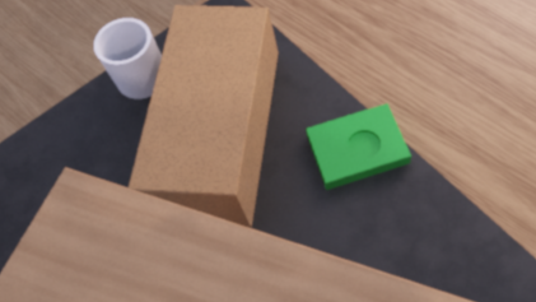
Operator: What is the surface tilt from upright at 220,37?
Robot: 90°
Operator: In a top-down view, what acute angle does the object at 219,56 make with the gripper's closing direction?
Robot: 85°
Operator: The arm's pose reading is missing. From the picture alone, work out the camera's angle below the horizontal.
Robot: 60°
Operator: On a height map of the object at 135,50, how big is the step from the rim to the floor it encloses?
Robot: 0.038 m
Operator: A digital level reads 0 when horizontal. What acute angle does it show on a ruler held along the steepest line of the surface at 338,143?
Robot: 0°
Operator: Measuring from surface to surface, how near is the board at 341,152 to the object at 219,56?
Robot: 0.030 m
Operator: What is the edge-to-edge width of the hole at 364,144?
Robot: 0.023 m
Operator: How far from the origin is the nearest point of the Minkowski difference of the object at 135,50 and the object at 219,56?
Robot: 0.015 m
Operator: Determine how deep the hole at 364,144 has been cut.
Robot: 0.003 m
